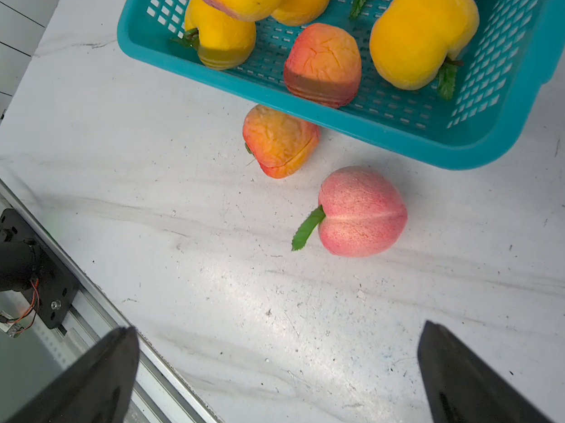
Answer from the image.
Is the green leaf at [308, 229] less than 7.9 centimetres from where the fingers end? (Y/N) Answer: N
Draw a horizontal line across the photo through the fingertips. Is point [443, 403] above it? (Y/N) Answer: N
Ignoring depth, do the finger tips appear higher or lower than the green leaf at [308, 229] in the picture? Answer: lower
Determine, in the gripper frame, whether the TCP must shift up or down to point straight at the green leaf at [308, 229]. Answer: down
